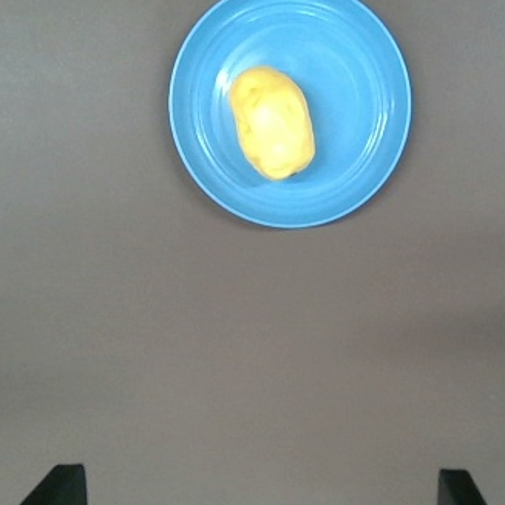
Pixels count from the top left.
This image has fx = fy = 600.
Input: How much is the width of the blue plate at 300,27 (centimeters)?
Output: About 19.9 centimeters.
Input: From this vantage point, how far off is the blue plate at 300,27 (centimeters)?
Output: That's 49.4 centimeters.
